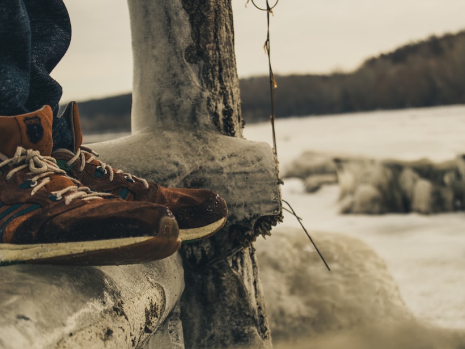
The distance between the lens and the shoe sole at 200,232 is nine hundred forty-eight millimetres.
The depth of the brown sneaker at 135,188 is nine hundred sixty-seven millimetres.
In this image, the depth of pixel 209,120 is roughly one thousand two hundred twenty-four millimetres.
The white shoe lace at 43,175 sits eight hundred seventy millimetres from the camera.
